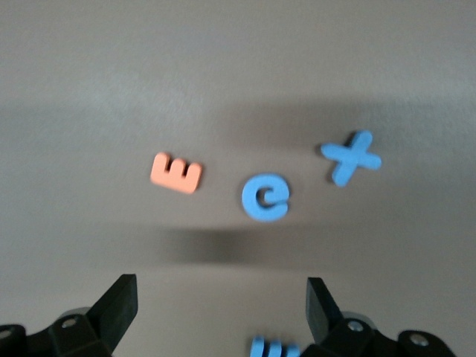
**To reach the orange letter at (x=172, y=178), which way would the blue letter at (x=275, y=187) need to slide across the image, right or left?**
left

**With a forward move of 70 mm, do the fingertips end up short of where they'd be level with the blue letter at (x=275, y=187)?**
no

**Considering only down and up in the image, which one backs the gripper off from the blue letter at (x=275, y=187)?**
down

